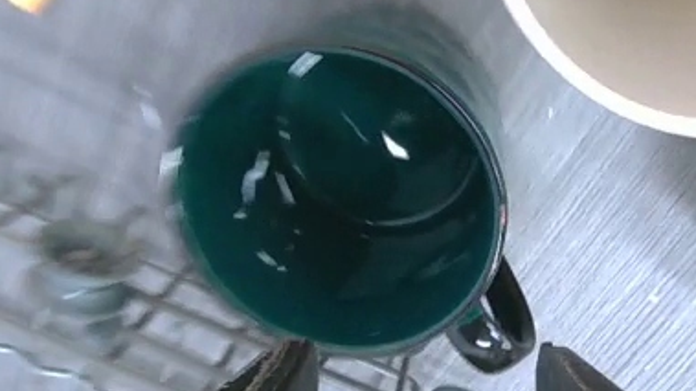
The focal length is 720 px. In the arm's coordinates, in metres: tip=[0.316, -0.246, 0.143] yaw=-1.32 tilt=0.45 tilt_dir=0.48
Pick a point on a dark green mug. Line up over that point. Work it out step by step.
Dark green mug: at (335, 175)
Where the gripper would land: (463, 177)
Offset right in the image: about -0.047 m
Offset up in the image: about -0.002 m
Image right, in the arm's axes = (cos(yaw), sin(yaw)) = (cos(-1.32), sin(-1.32)) = (0.248, -0.969)
Image up, in the arm's axes = (-sin(yaw), cos(yaw)) = (0.969, 0.248)
Move = offset right * image right + offset up * image up = -0.047 * (0.248, -0.969) + (-0.002) * (0.969, 0.248) = (-0.014, 0.045) m
New position = tip + move = (0.316, -0.246) + (-0.014, 0.045) = (0.302, -0.201) m
Length of the move = sqrt((-0.014)^2 + 0.045^2) = 0.047 m
Lined up to begin with (within 0.02 m)? 0.047 >= 0.02, so no
